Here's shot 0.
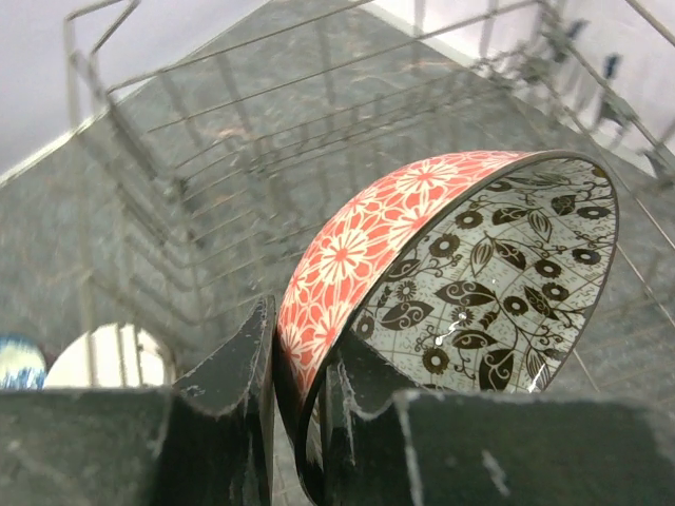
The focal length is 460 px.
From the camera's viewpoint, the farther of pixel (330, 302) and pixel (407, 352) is pixel (407, 352).
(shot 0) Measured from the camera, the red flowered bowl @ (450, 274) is one hundred seventy-four millimetres away.
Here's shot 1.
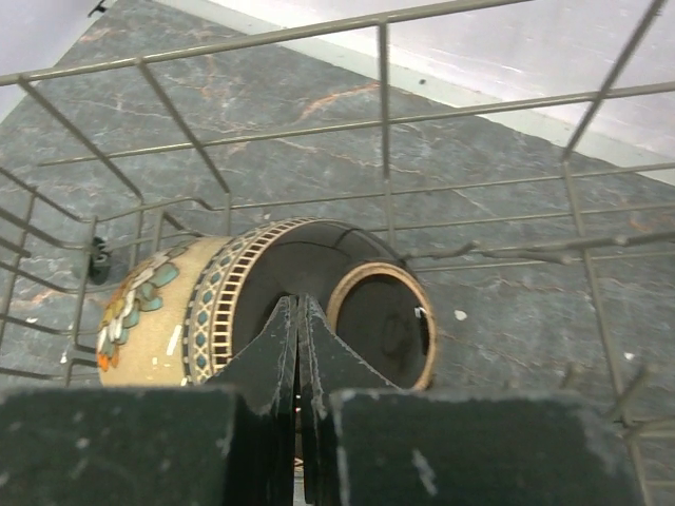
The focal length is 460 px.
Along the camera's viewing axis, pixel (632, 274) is three hundred two millimetres out.
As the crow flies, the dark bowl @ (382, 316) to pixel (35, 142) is four hundred five millimetres.
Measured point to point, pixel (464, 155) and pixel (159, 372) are two hundred seventy millimetres apart.
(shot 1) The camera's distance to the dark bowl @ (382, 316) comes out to one hundred eighty-one millimetres.
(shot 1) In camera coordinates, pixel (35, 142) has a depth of four hundred thirteen millimetres.
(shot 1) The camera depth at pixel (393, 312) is one hundred eighty-four millimetres.
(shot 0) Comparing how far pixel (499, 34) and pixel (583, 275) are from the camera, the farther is pixel (499, 34).
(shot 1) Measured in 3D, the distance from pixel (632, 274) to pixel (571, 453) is three hundred nineteen millimetres.
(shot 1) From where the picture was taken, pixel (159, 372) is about one hundred seventy-eight millimetres away.
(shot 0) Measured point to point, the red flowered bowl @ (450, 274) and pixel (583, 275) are forty-three millimetres apart.
